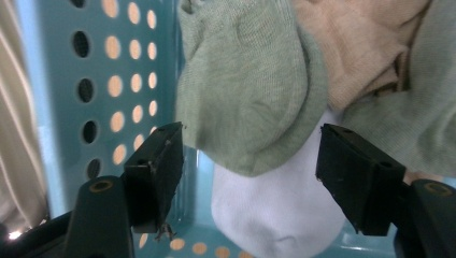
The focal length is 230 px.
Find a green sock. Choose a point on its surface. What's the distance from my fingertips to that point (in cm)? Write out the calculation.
Where the fingertips would meet: pixel (246, 142), depth ≈ 11.2 cm
Green sock: pixel (251, 105), depth ≈ 11.2 cm
Ahead = object depth − fingertip depth = 11.2 − 11.2 = 0.0 cm
Right of the fingertips ≈ 0.2 cm
Down from the fingertips ≈ -1.8 cm
Distance = √(ahead² + right² + down²) = √(0.0² + 0.2² + (-1.8)²) = 1.8 cm
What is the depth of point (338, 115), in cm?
11.5
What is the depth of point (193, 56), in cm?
12.2
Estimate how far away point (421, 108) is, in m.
0.097
